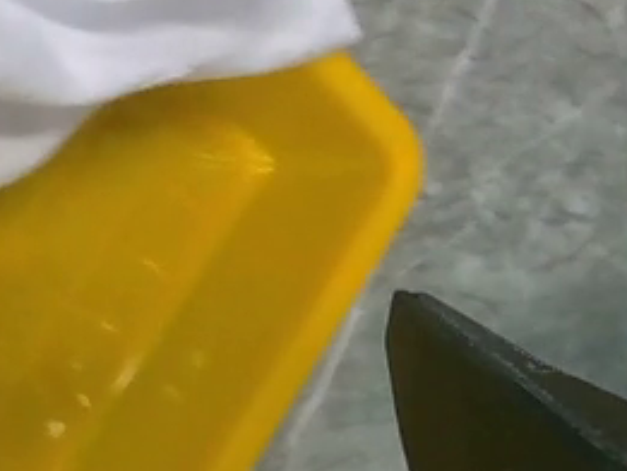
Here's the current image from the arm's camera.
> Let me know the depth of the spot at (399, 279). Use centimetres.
That's 37.8 centimetres.
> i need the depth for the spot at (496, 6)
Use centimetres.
39.8 centimetres, roughly.
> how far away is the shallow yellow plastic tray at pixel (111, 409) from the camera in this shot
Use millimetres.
Depth: 302 millimetres.
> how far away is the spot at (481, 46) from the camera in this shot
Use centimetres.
39.5 centimetres from the camera.
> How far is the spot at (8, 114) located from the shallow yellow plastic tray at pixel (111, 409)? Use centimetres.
Somewhere around 12.1 centimetres.
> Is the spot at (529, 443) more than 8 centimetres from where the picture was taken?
Yes.
